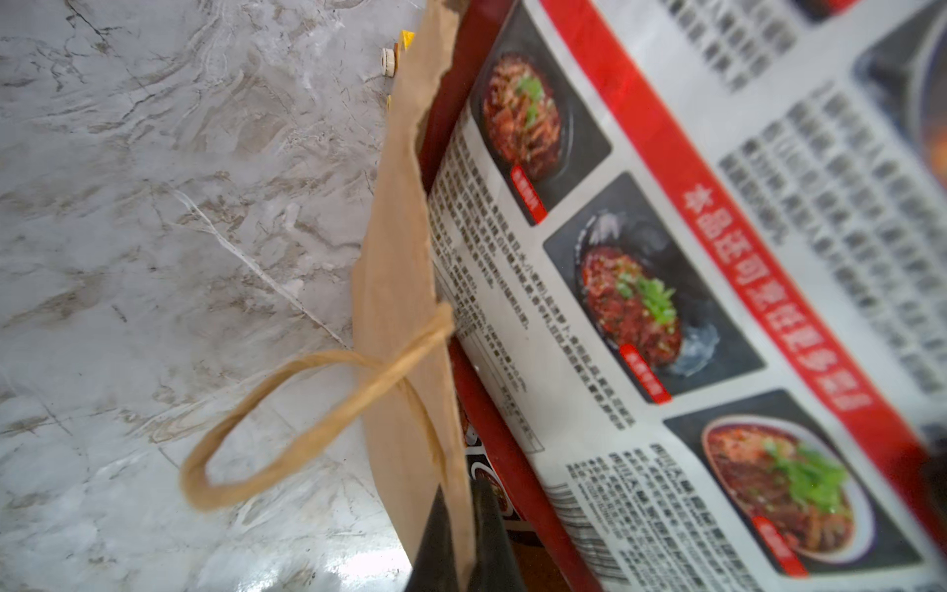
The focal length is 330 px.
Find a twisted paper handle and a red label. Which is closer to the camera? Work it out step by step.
Twisted paper handle: at (208, 496), depth ≈ 26.2 cm
Red label: at (524, 188), depth ≈ 7.2 cm
Comparison: 7.2 < 26.2
Closer to the camera: red label
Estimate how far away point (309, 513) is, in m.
0.286
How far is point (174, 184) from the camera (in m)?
0.306
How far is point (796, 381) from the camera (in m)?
0.065
